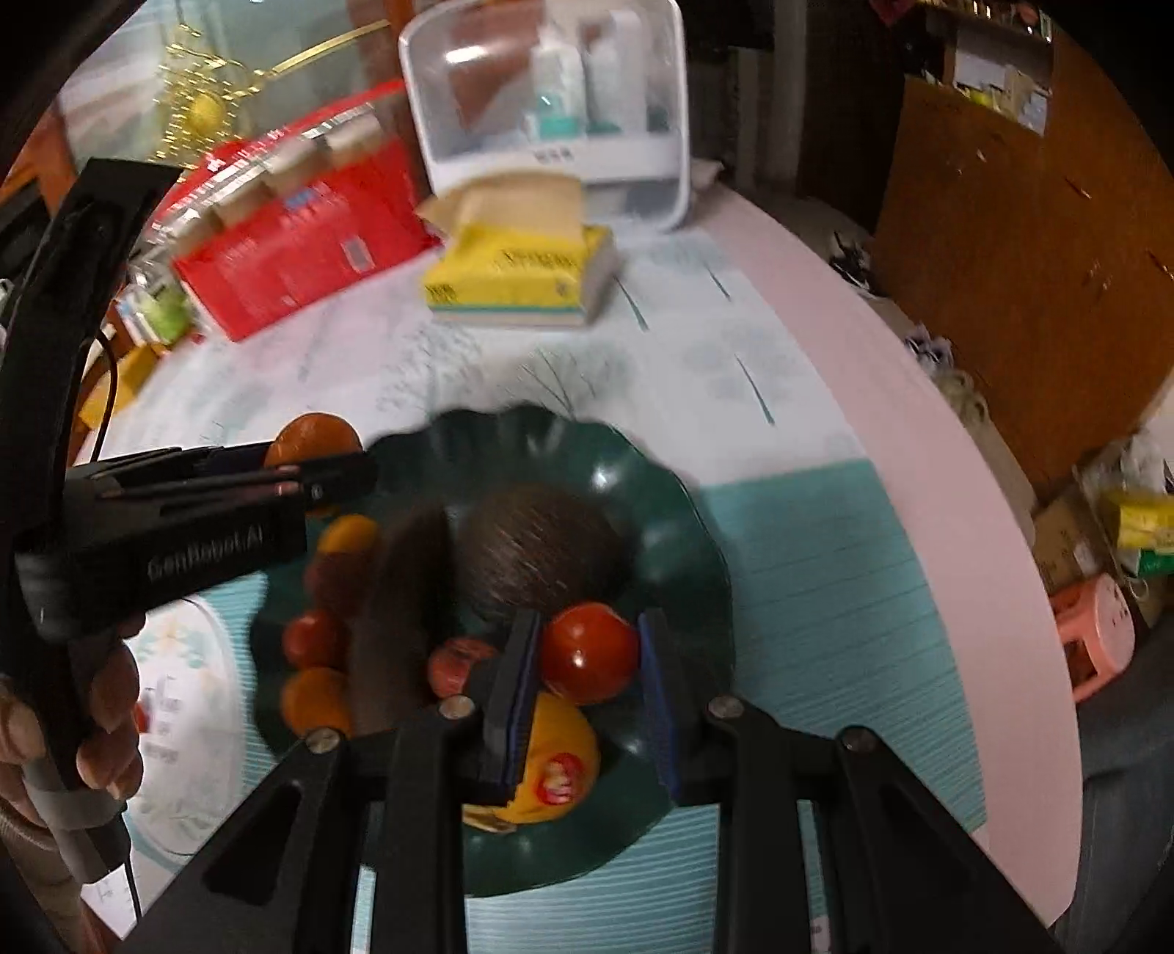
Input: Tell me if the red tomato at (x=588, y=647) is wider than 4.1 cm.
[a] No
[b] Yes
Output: [a]
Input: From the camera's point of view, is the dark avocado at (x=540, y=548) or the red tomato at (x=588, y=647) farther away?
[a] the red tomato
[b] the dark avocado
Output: [b]
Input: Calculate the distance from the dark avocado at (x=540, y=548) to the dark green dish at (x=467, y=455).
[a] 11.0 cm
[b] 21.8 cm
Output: [a]
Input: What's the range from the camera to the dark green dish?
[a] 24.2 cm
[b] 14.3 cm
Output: [a]
